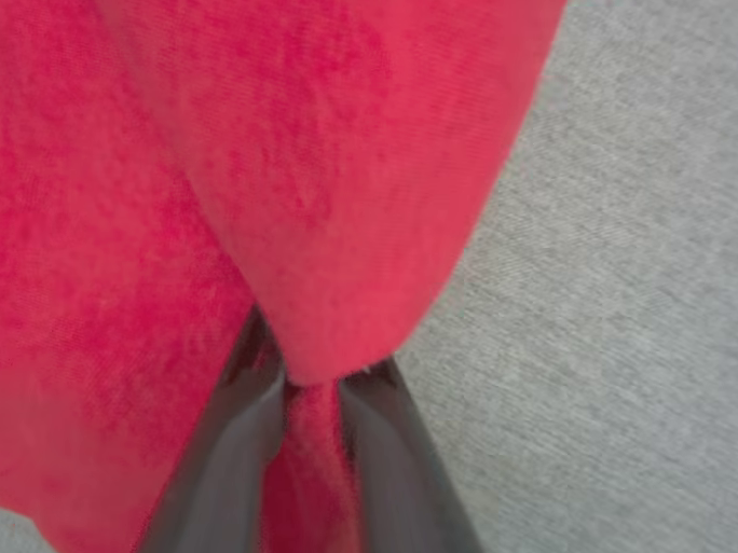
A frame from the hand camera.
Q1. What distance is the red jersey-knit garment at (33, 192) from the camera at?
A) 12.3 centimeters
B) 20.2 centimeters
A1. A) 12.3 centimeters

Q2. Give me the depth of the point at (15, 370).
A) 1.5 centimeters
B) 12.7 centimeters
C) 6.2 centimeters
D) 3.0 centimeters
A2. B) 12.7 centimeters

Q3. Estimate how far from the lens the point at (701, 210) is.
A) 20.1 centimeters
B) 14.3 centimeters
A3. B) 14.3 centimeters

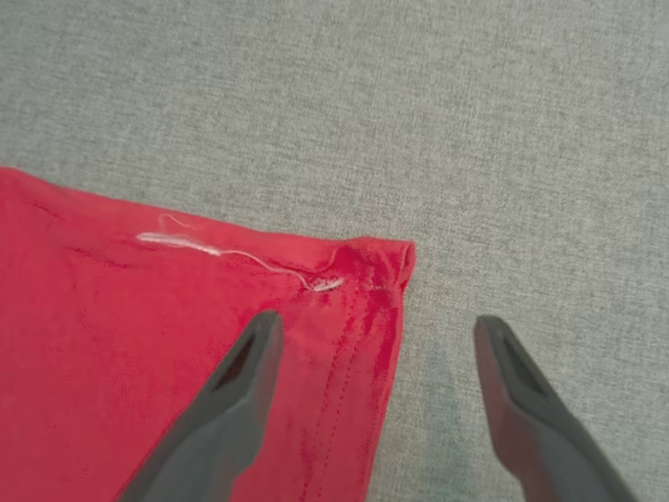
Q4. What distance is the point at (89, 179) from the camera at?
A) 44.9 centimeters
B) 73.7 centimeters
C) 27.3 centimeters
D) 16.6 centimeters
A4. D) 16.6 centimeters

Q5. Give me the depth of the point at (383, 159).
A) 29.0 centimeters
B) 16.7 centimeters
A5. B) 16.7 centimeters

Q6. Estimate how far from the lens the point at (186, 313) is.
A) 15.2 centimeters
B) 39.8 centimeters
C) 24.6 centimeters
D) 9.4 centimeters
A6. A) 15.2 centimeters

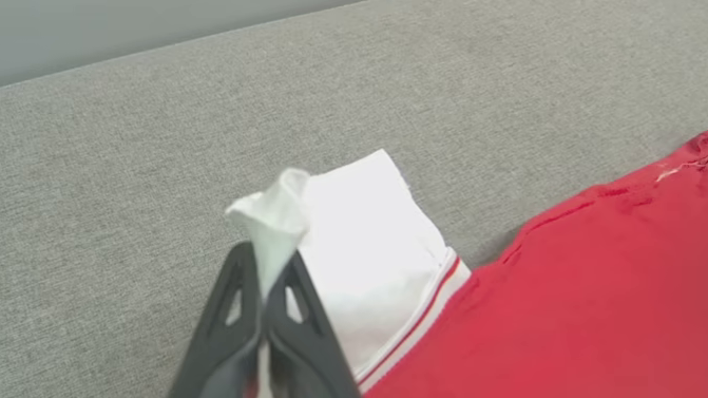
Q7. What distance is the point at (448, 100) from the camera at?
A) 35.2 centimeters
B) 49.6 centimeters
A7. A) 35.2 centimeters

Q8. Give me the depth of the point at (577, 50).
A) 42.8 centimeters
B) 24.2 centimeters
A8. A) 42.8 centimeters

Q9. Estimate how far from the lens the point at (281, 347) is.
A) 11.0 centimeters
B) 3.8 centimeters
C) 7.7 centimeters
D) 5.4 centimeters
A9. C) 7.7 centimeters

